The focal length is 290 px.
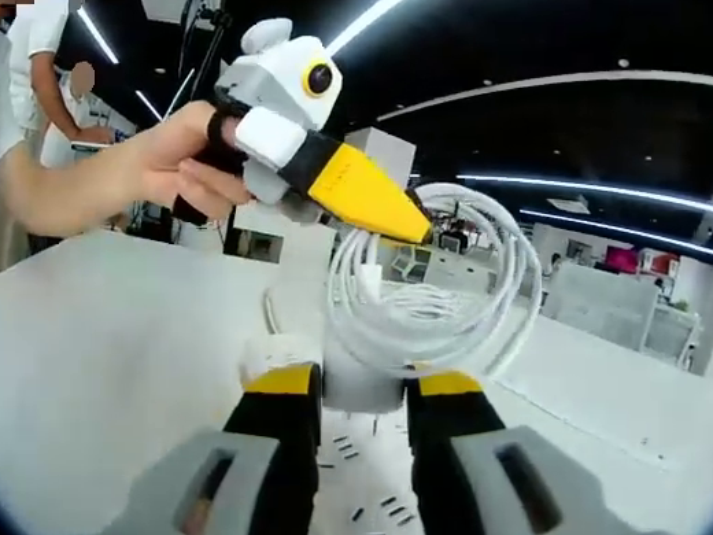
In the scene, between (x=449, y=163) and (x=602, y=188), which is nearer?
(x=602, y=188)

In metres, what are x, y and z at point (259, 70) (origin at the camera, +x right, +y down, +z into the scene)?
(-0.047, -0.092, 0.108)

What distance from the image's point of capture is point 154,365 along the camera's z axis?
6.83 inches

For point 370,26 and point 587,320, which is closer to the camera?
point 587,320

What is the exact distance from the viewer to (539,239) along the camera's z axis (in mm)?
4392

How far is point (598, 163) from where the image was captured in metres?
2.745

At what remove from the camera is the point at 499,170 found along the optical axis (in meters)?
4.488

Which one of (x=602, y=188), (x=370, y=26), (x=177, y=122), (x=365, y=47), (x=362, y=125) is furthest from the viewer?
(x=362, y=125)

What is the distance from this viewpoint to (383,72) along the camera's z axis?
9.756ft

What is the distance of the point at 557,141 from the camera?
9.482 feet

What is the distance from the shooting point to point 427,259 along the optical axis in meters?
3.185

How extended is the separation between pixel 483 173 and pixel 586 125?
249.5 cm

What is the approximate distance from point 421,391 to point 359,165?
3.46 inches

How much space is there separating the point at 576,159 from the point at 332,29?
142.23 inches

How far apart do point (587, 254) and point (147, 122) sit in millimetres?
8341

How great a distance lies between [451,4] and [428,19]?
326mm

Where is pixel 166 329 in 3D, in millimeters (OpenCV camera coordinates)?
(-180, 63, 229)

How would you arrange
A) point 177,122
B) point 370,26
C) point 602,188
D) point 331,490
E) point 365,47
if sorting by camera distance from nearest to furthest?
1. point 331,490
2. point 177,122
3. point 370,26
4. point 365,47
5. point 602,188

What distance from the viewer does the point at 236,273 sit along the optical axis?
47.8cm

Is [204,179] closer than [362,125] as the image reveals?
Yes

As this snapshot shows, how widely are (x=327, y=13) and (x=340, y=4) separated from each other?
8.56 inches

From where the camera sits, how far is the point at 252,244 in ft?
8.342

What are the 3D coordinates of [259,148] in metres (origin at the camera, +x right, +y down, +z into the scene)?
(-0.042, -0.050, 0.111)
